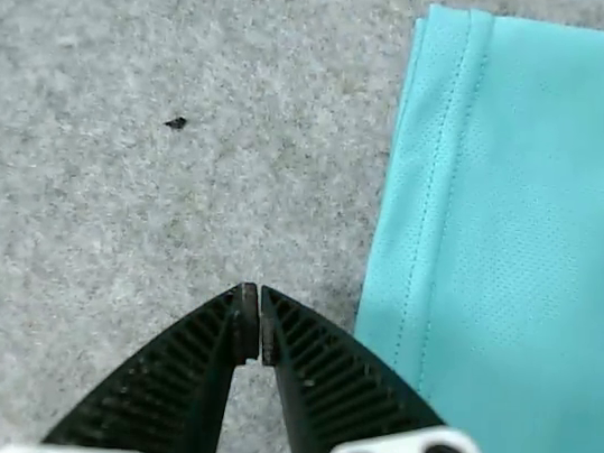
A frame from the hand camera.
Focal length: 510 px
How far off is the point at column 330, row 74 from whoever took this picture?
[A] 16.1 cm
[B] 38.5 cm
[C] 24.9 cm
[D] 10.4 cm
[A]
depth of the point at column 318, row 421
[A] 1.8 cm
[B] 18.5 cm
[C] 3.9 cm
[D] 8.5 cm
[D]
Measure how far the point at column 64, row 214 and the point at column 152, row 278 are from each other.
[A] 0.6 cm
[B] 2.1 cm
[C] 1.2 cm
[D] 3.7 cm
[D]
please estimate depth for the point at column 167, row 223
[A] 27.1 cm
[B] 16.0 cm
[C] 9.4 cm
[D] 5.6 cm
[B]
Compute the depth of the point at column 152, row 278 in camera coordinates.
[A] 9.1 cm
[B] 5.3 cm
[C] 3.0 cm
[D] 15.8 cm
[D]
How far is the point at column 109, row 165 to the point at column 167, row 223?
[A] 1.4 cm
[B] 0.7 cm
[C] 2.8 cm
[C]
Give the depth of the point at column 239, row 369 relative to the camera.
[A] 10.0 cm
[B] 15.2 cm
[B]
Find the depth of the point at column 64, row 214.
[A] 16.3 cm
[B] 32.9 cm
[C] 8.1 cm
[A]
